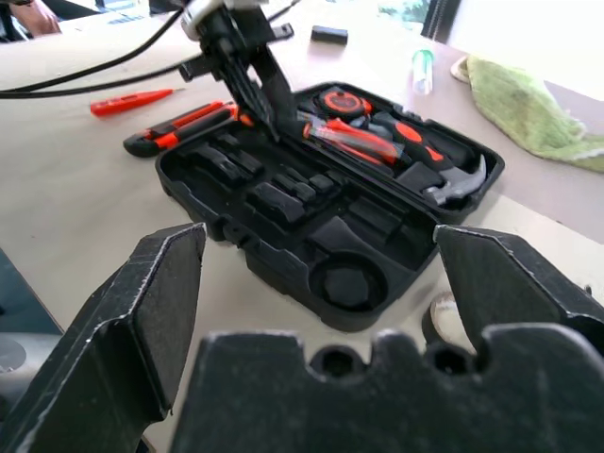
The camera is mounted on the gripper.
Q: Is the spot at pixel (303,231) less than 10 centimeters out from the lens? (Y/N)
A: N.
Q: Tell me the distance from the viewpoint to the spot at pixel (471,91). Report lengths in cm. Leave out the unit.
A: 55.0
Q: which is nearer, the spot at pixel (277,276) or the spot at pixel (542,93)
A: spot at pixel (277,276)
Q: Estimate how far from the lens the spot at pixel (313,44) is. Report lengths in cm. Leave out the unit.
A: 61.1
